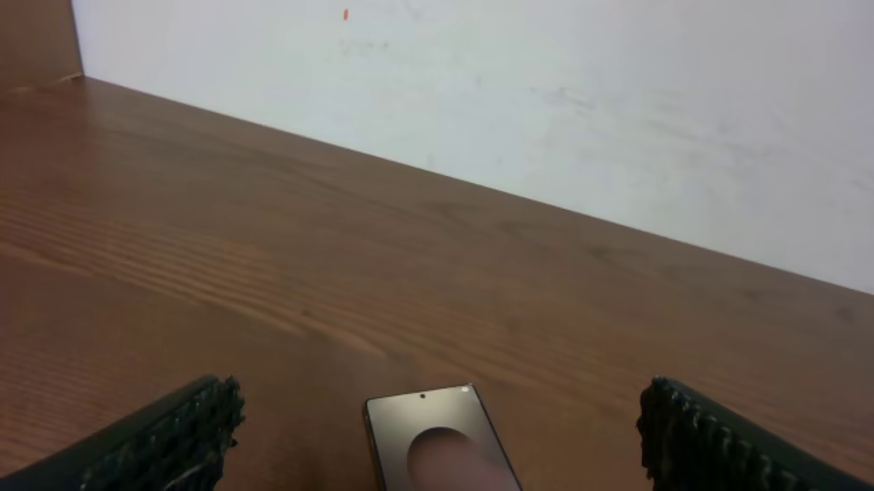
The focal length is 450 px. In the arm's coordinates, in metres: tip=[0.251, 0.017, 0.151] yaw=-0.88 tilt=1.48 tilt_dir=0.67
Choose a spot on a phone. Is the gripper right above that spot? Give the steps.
Phone: at (434, 443)
Going straight down, the gripper lands: below the picture
Offset right in the picture ≈ 0.037 m
Offset up in the picture ≈ 0.098 m
Picture right, in the arm's axes = (cos(yaw), sin(yaw)) = (cos(-0.88), sin(-0.88)) = (0.637, -0.771)
Picture up, in the arm's axes = (-sin(yaw), cos(yaw)) = (0.771, 0.637)
Move = offset right × picture right + offset up × picture up = 0.037 × (0.637, -0.771) + 0.098 × (0.771, 0.637) = (0.099, 0.034) m
Goal = tip + move = (0.251, 0.017) + (0.099, 0.034) = (0.350, 0.051) m
Length of the move = √(0.099² + 0.034²) = 0.105 m
Lined up (within 0.02 m)? 0.105 ≥ 0.02, so no
